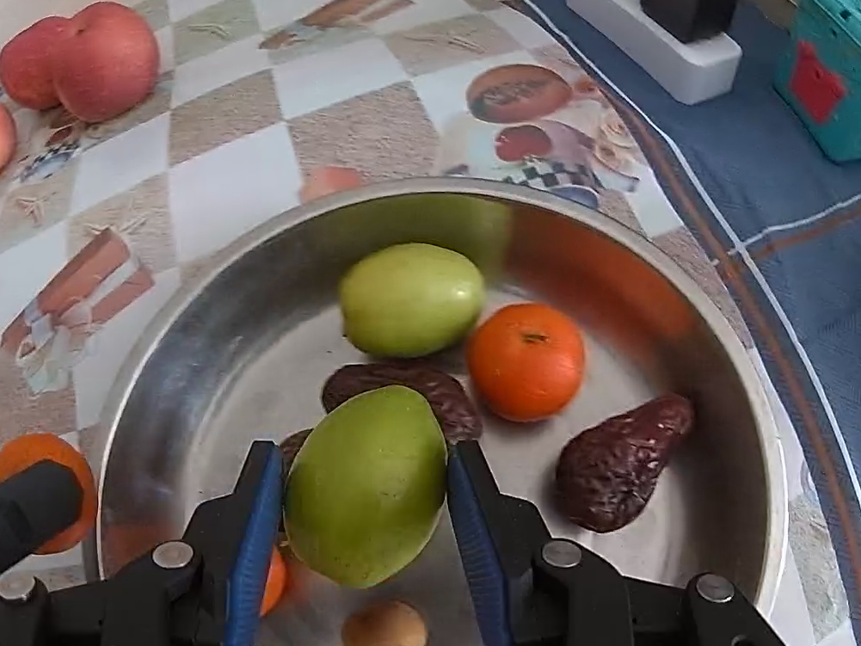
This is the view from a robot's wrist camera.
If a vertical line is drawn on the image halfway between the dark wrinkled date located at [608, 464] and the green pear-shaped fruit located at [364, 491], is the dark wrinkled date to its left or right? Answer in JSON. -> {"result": "right"}
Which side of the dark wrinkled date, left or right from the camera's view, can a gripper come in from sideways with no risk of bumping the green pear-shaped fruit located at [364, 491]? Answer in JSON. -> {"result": "right"}
